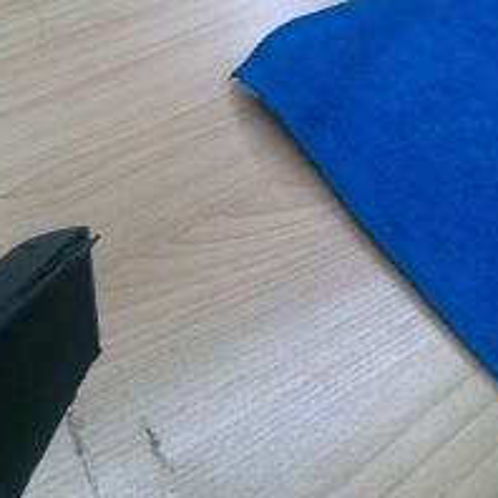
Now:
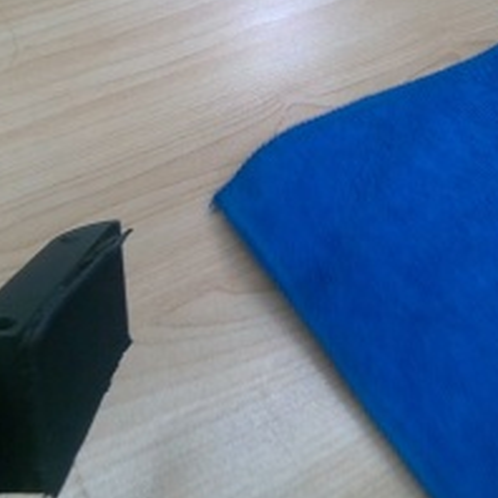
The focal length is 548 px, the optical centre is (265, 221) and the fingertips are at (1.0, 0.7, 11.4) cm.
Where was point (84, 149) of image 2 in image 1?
[106, 108]
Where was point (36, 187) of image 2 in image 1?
[67, 139]
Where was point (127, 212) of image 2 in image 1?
[143, 157]
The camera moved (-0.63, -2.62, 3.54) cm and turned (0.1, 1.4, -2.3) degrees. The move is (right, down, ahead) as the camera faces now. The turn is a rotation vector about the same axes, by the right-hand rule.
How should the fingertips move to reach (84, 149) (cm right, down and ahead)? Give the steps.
Match in image 1: (106, 108)
Lens distortion: small
Corrected for the turn = (106, 108) rotated by (-0.1, -1.4, 2.3) degrees = (96, 102)
Disparity in y = 102 − 149 = -47 px
Pixels from centre = 102 − 221 = -119 px
Depth = (focal length × move down − pixels from centre × move ahead) / disparity = (548 × (-2.62) − (-119) × 3.54) / (-47) = (-1435.76 − (-421.26)) / (-47) = -1014.5 / (-47) = 21.6 cm
Right of the camera = (x − centre x) × depth / focal length = (84 − 265) × 21.6 / 548 = -7.1 cm
Down from the camera = (y − centre y) × depth / focal length = (149 − 221) × 21.6 / 548 = -2.8 cm
Offset = (right, down, depth) − fingertips = (-7.1, -2.8, 21.6) − (1.0, 0.7, 11.4) = (-8.1, -3.5, 10.2) cm
Between the fingers? no
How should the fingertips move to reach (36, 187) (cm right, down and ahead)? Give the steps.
Match in image 1: (67, 139)
Lens distortion: small
Corrected for the turn = (67, 139) rotated by (-0.1, -1.4, 2.3) degrees = (55, 131)
Disparity in y = 131 − 187 = -56 px
Pixels from centre = 131 − 221 = -90 px
Depth = (focal length × move down − pixels from centre × move ahead) / disparity = (548 × (-2.62) − (-90) × 3.54) / (-56) = (-1435.76 − (-318.6)) / (-56) = -1117.16 / (-56) = 19.9 cm
Right of the camera = (x − centre x) × depth / focal length = (36 − 265) × 19.9 / 548 = -8.3 cm
Down from the camera = (y − centre y) × depth / focal length = (187 − 221) × 19.9 / 548 = -1.2 cm
Offset = (right, down, depth) − fingertips = (-8.3, -1.2, 19.9) − (1.0, 0.7, 11.4) = (-9.3, -1.9, 8.5) cm
Between the fingers? no
